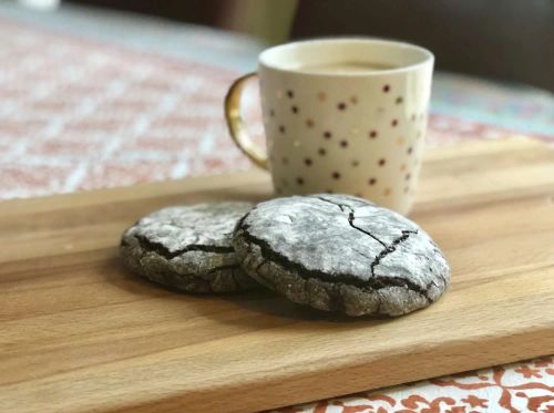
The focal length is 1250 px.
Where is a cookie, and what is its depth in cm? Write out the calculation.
Position in the image: (341, 255)
Opposite edges: (235, 233), (448, 279)
Apparent span = √((448 - 235)² + (279 - 233)²) = 218 px
Real span ≈ 8.6 cm
Distance = focal length · real span / apparent span = 1250 · 8.6 / 218 = 49.3 cm
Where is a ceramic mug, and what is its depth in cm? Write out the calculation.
Position in the image: (340, 117)
Opposite edges: (225, 109), (424, 124)
Apparent span = √((424 - 225)² + (124 - 109)²) = 200 px
Real span ≈ 9.4 cm
Distance = focal length · real span / apparent span = 1250 · 9.4 / 200 = 58.8 cm
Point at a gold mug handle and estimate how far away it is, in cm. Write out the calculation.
Position in the image: (238, 123)
Opposite edges: (233, 82), (260, 167)
Apparent span = √((260 - 233)² + (167 - 82)²) = 89 px
Real span ≈ 4.7 cm
Distance = focal length · real span / apparent span = 1250 · 4.7 / 89 = 66.0 cm
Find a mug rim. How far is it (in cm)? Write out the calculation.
Position in the image: (347, 39)
Opposite edges: (258, 57), (433, 54)
Apparent span = √((433 - 258)² + (57 - 54)²) = 175 px
Real span ≈ 8.3 cm
Distance = focal length · real span / apparent span = 1250 · 8.3 / 175 = 59.3 cm
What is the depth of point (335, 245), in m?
0.496
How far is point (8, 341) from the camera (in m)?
0.489
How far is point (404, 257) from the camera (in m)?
0.499
